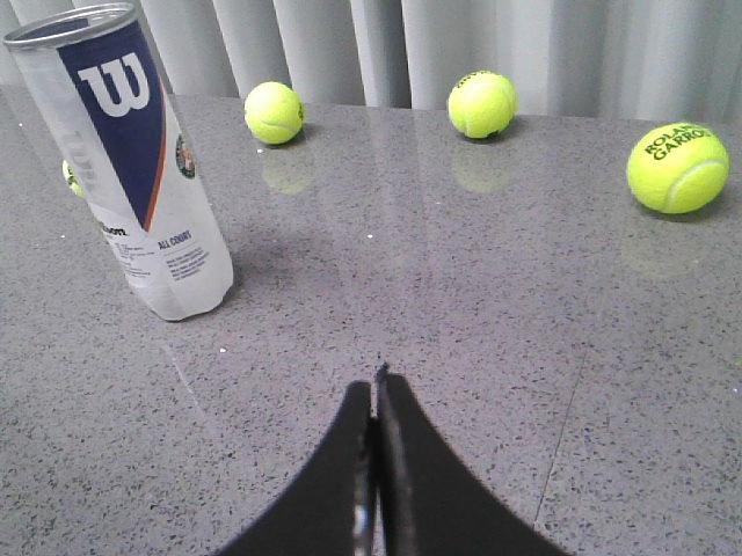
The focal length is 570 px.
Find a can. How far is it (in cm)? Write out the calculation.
Position in the image: (133, 162)
Endpoints: (79, 182), (185, 141)
Size in the image = sqrt((185 - 79)**2 + (182 - 141)**2) = 114 px
Actual size ~ 6.8 cm
Distance = focal length * actual size / size in the image = 570 * 6.8 / 114 = 34.0 cm
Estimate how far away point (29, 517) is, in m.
0.314
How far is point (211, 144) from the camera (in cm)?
69.2
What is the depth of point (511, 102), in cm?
57.7
